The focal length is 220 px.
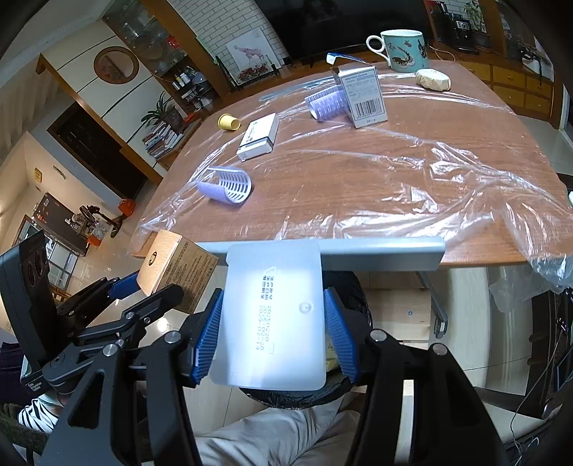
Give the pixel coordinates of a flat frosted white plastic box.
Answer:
(272, 315)

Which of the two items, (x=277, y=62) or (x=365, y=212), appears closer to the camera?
(x=365, y=212)

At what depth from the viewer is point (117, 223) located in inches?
113.46

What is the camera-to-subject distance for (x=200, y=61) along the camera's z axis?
1.533 metres

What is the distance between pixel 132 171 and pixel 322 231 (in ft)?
11.874

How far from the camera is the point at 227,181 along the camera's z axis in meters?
0.261

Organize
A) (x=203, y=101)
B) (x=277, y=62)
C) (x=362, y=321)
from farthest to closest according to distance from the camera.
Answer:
(x=203, y=101) → (x=277, y=62) → (x=362, y=321)

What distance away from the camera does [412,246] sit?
0.418ft

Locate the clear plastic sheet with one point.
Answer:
[394, 186]

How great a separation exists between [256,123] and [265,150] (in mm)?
81

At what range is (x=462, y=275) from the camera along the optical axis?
688mm

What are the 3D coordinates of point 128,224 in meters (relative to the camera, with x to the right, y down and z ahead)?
(-2.159, -0.260, 2.698)

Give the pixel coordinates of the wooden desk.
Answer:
[466, 118]

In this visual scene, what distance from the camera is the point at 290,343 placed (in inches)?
3.66

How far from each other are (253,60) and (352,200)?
7.297 ft

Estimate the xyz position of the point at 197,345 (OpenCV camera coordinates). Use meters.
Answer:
(-0.030, 0.039, 0.073)

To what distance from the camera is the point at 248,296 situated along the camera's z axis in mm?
108

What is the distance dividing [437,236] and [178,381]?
162 mm

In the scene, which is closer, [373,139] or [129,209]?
[373,139]

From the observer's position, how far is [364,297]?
25.8 cm
